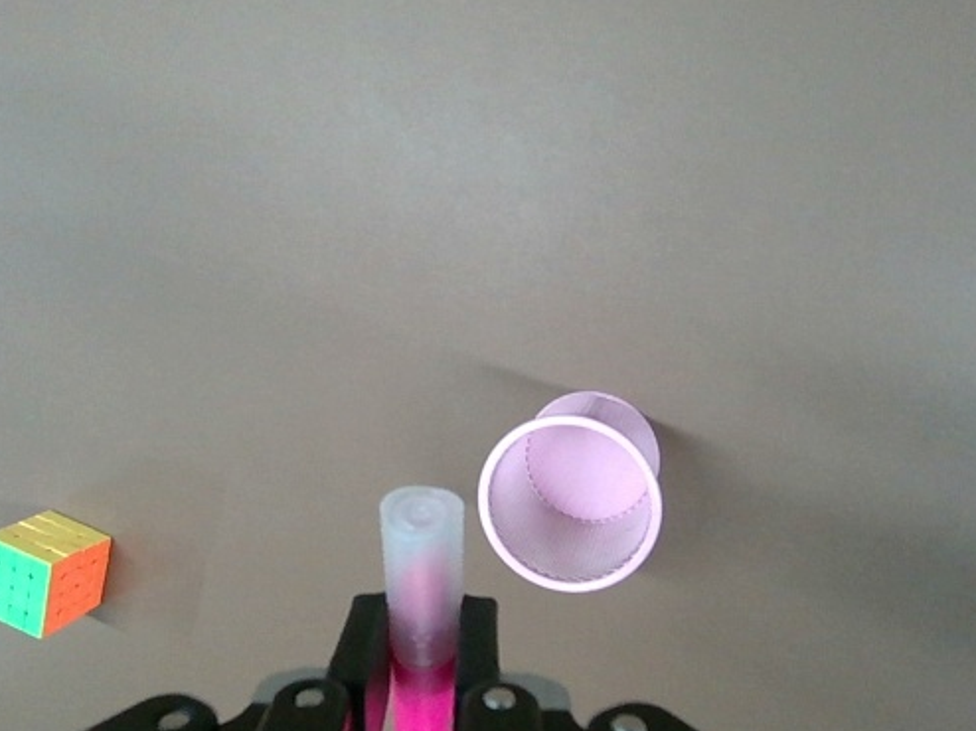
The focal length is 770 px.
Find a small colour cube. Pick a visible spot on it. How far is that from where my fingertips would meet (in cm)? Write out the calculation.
Where the fingertips would meet: at (421, 673), depth ≈ 16.4 cm
Small colour cube: at (42, 575), depth ≈ 52.3 cm
Forward = object depth − fingertip depth = 52.3 − 16.4 = 35.9 cm
Right of the fingertips ≈ -28.4 cm
Down from the fingertips ≈ 7.0 cm
Total distance = √(forward² + right² + down²) = √(35.9² + (-28.4)² + 7.0²) = 46.3 cm
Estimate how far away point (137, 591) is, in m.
0.578
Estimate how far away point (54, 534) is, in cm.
55.6
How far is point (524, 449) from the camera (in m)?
0.460
